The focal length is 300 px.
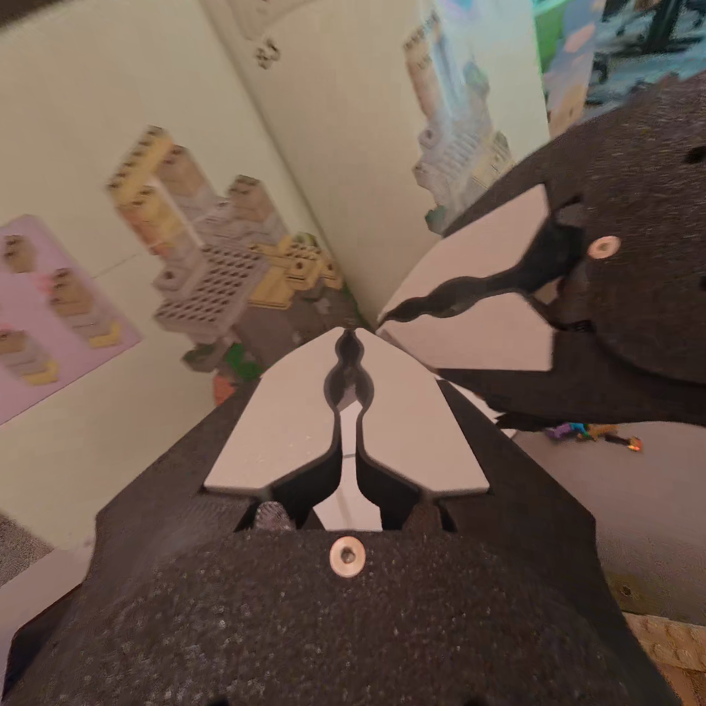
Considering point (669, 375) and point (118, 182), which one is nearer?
point (669, 375)

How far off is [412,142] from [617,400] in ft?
0.425

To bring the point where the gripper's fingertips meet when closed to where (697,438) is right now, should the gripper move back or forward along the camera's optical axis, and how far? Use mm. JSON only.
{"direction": "forward", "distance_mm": 114}

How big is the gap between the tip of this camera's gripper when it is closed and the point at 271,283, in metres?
0.046

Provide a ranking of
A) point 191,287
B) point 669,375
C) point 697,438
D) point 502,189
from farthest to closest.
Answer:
point 697,438
point 191,287
point 502,189
point 669,375

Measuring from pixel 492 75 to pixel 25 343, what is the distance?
0.258 m

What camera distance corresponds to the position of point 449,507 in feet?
0.199

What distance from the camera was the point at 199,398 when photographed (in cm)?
14.9

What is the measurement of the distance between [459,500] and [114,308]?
14.9cm

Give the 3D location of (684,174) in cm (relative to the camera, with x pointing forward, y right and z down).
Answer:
(6.7, 7.5, -4.0)

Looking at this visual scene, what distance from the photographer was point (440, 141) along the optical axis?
14.0cm

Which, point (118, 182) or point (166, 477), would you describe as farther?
point (118, 182)

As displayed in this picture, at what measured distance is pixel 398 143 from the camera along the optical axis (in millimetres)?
133

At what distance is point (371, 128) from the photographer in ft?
0.425

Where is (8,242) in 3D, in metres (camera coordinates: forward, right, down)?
(0.110, -0.128, -0.041)

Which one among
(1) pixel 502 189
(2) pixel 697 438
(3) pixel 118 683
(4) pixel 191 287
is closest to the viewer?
(3) pixel 118 683

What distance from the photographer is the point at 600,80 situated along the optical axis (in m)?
2.484

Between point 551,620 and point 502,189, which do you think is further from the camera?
point 502,189

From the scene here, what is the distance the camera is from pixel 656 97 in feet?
0.243

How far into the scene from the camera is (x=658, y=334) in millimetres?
66

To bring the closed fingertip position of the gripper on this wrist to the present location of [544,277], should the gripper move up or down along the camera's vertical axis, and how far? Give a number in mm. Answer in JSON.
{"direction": "up", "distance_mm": 18}

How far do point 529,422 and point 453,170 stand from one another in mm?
121

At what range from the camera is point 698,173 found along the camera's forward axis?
0.213 ft

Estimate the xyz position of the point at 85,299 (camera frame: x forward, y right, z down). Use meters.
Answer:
(0.123, -0.111, -0.022)

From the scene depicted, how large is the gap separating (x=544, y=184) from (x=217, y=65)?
0.134 meters

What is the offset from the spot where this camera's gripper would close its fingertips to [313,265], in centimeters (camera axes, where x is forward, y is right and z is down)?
(0.8, -1.9, -3.5)

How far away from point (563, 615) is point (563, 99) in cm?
41.5
